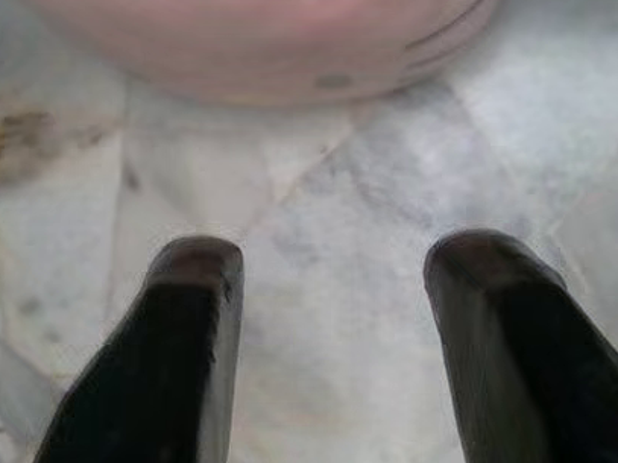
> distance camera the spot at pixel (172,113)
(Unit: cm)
71.3 cm
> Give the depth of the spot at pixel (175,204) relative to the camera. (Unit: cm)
72.4 cm
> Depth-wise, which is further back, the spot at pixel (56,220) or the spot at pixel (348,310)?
the spot at pixel (56,220)
